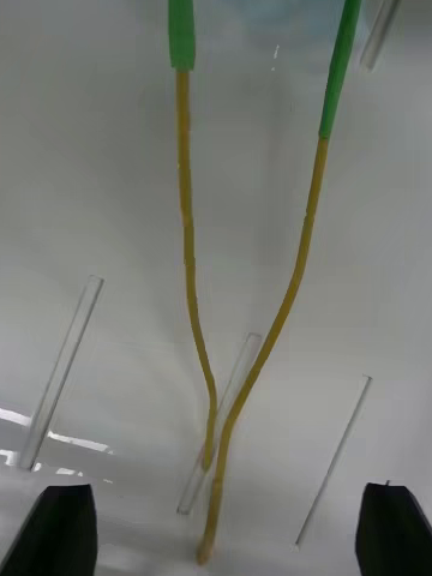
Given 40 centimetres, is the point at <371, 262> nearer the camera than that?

Yep.

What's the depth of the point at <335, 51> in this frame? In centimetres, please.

15.9 centimetres.

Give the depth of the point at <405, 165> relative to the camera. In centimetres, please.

16.8 centimetres.

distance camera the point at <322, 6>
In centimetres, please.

15.4 centimetres.

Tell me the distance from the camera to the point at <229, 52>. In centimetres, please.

15.5 centimetres.

